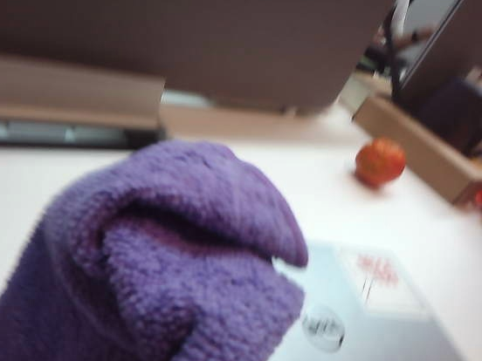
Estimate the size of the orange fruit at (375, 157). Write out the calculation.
True size: about 7.7 cm
Edges: (367, 143), (391, 181)
Size in pixels = sqrt((391 - 367)^2 + (181 - 143)^2) = 45 px
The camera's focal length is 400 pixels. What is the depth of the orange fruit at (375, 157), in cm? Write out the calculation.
Depth = focal length * true size / size in pixels = 400 * 7.7 / 45 = 68.4 cm
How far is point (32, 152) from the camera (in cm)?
44.3
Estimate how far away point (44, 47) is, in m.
0.50
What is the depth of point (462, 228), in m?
0.71
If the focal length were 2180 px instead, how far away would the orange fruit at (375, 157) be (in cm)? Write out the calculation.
Depth = focal length * true size / size in pixels = 2180 * 7.7 / 45 = 373.0 cm
